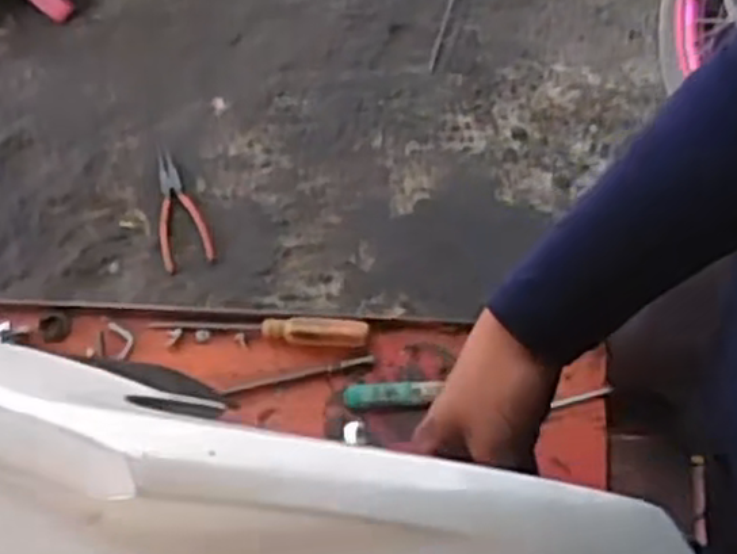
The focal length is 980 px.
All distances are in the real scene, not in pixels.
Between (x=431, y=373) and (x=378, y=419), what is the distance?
76 millimetres

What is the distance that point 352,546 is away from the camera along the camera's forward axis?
1.300 ft

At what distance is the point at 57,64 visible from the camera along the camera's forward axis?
5.453 ft

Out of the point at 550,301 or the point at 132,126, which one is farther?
the point at 132,126

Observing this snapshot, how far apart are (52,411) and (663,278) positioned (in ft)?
1.079

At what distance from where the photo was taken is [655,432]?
1.036 metres

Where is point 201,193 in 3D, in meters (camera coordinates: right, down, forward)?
(-0.269, -0.136, 1.577)

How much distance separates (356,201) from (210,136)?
27.0cm

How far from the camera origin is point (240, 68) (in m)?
1.645

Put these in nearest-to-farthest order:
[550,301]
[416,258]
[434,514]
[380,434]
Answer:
[434,514] → [550,301] → [380,434] → [416,258]

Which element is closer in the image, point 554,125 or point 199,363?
point 199,363

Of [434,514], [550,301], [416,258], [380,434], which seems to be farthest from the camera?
[416,258]

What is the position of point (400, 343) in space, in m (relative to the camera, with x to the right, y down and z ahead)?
(0.035, 0.072, 1.066)

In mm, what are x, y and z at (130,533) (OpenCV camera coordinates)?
(-95, 102, 394)

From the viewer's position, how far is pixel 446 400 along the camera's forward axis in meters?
0.568

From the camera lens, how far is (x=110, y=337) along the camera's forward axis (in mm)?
1092

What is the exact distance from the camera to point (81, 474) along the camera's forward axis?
39.4 cm

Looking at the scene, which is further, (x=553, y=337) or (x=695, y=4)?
(x=695, y=4)

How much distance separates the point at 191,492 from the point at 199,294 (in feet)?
3.778

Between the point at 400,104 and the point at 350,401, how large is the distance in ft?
2.293

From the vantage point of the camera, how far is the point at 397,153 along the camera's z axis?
1589mm

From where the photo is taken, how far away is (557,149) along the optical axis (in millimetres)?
1571
